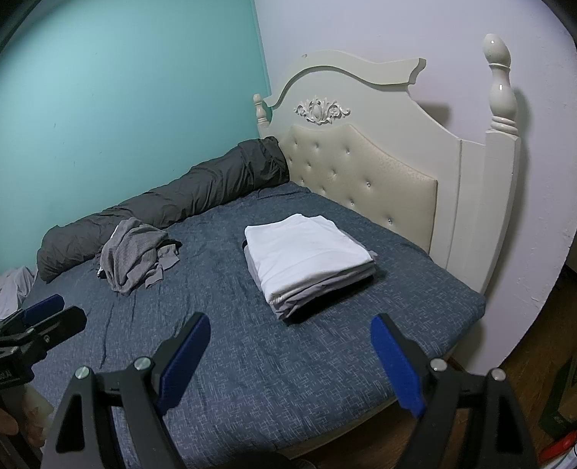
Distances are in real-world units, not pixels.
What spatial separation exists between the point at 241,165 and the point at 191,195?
0.307 metres

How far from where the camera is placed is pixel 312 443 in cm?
30.3

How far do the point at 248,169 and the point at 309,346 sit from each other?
98.5cm

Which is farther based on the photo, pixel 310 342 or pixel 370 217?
pixel 370 217

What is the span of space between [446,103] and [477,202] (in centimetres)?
24.2

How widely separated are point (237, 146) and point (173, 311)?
1001 mm

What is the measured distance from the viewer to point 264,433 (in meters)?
0.280

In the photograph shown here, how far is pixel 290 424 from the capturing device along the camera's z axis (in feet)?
0.957

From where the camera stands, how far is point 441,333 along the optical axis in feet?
1.171

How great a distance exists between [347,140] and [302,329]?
62.7 centimetres

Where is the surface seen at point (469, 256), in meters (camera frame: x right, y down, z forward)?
(0.453, 0.044, 0.458)

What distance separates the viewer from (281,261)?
52.7cm

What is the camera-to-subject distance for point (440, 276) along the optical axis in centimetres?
47.6

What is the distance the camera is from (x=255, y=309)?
0.546 m

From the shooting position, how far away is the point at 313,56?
720 mm

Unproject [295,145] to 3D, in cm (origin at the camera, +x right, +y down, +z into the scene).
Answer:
(3.4, -43.0, 108.2)

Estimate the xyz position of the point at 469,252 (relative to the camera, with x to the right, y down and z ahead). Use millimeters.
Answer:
(452, 35, 460)

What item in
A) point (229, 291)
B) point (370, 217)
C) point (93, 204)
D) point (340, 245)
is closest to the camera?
point (340, 245)

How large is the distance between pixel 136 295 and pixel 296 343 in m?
0.601

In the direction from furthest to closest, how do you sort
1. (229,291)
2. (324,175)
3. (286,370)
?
1. (324,175)
2. (229,291)
3. (286,370)

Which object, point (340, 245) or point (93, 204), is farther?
point (93, 204)

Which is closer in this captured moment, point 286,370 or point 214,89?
point 286,370

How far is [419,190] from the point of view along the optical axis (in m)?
0.560
